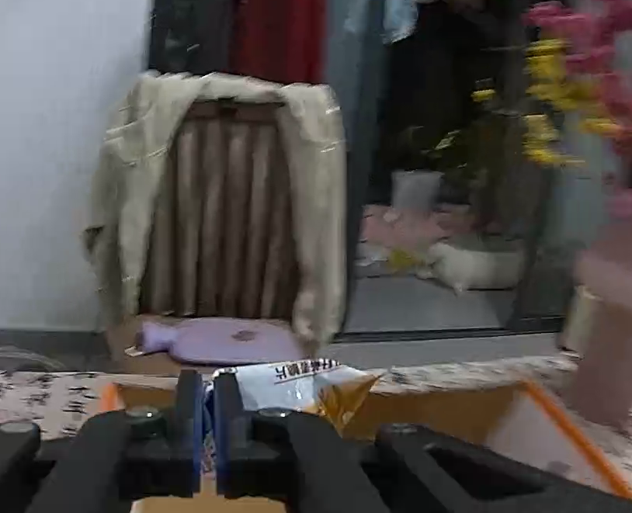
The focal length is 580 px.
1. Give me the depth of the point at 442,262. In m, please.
Roughly 2.94 meters from the viewpoint.
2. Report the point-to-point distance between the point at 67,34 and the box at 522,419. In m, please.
1.54 meters
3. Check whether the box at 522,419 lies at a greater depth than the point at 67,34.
no
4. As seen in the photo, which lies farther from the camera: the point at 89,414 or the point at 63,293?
That's the point at 63,293.
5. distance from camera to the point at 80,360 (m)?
About 1.60 meters.
